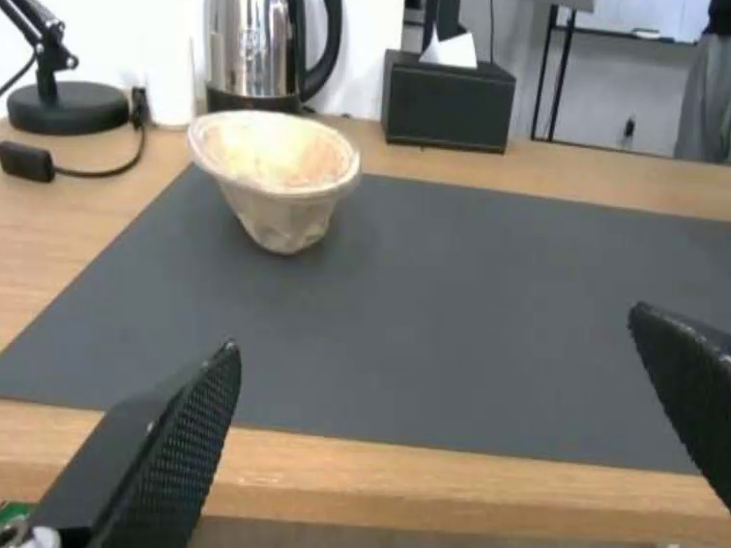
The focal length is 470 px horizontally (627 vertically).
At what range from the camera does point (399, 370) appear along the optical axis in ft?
1.06

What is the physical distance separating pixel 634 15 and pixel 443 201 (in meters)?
2.44

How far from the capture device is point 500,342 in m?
0.36

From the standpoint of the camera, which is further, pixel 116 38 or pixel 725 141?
pixel 725 141

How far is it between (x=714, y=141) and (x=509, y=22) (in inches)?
67.65

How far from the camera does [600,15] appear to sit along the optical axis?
2436 mm

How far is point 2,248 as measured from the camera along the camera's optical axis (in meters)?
0.41

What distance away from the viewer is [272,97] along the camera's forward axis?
71.0 centimetres

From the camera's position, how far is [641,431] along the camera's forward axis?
11.36 inches

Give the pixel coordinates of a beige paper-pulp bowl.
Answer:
(276, 174)

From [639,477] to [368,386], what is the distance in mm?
167

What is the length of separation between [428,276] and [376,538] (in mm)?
896

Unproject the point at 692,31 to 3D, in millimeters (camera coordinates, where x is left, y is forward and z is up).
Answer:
(-1713, 2371, 954)

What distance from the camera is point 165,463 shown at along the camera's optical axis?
0.08 meters

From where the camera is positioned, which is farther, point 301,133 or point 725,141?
point 725,141

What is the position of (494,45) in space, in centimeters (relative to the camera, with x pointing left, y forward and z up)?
(-74.6, 269.2, 98.5)

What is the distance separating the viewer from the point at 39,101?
2.092 feet

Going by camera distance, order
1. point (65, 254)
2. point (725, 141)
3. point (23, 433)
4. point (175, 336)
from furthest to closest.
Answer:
1. point (725, 141)
2. point (65, 254)
3. point (175, 336)
4. point (23, 433)
